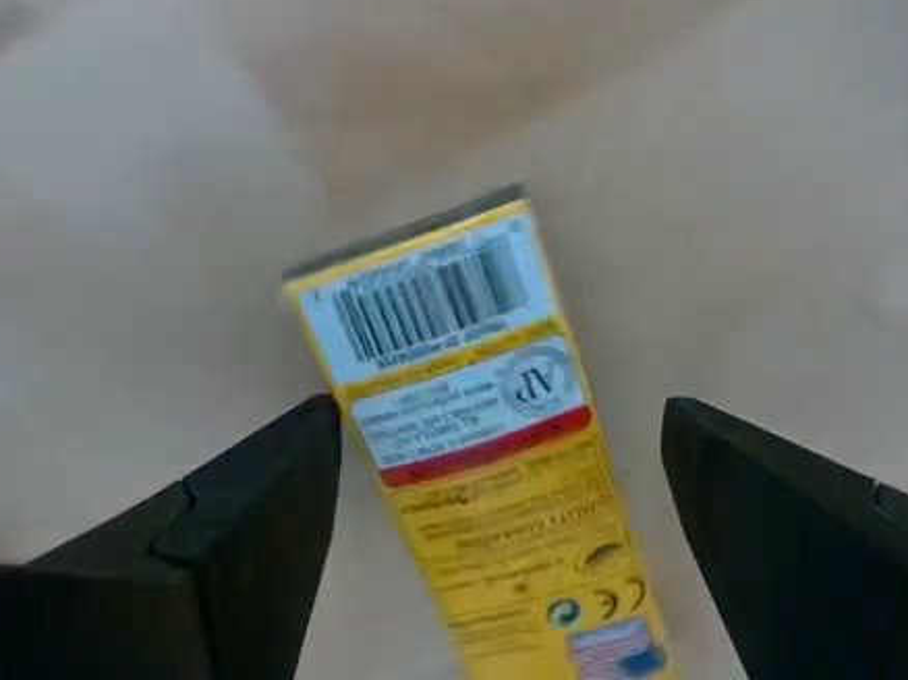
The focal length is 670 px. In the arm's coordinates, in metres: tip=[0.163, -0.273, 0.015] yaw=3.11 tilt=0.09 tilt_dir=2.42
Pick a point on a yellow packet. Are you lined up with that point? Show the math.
Yellow packet: pixel (463, 411)
Going straight down, the gripper lands at: (497, 428)
Gap right in the picture ~ -0.006 m
Gap up in the picture ~ 0.010 m
Picture right, in the arm's axes = (cos(yaw), sin(yaw)) = (cos(3.11), sin(3.11)) = (-1.000, 0.032)
Picture up, in the arm's axes = (-sin(yaw), cos(yaw)) = (-0.032, -1.000)
Move = gap right * picture right + gap up * picture up = -0.006 * (-1.000, 0.032) + 0.010 * (-0.032, -1.000) = (0.006, -0.010) m
Target = tip + move = (0.163, -0.273) + (0.006, -0.010) = (0.169, -0.283) m
Length of the move = sqrt(0.006**2 + (-0.010)**2) = 0.012 m
Lined up (within 0.02 m)? 0.012 < 0.02, so yes
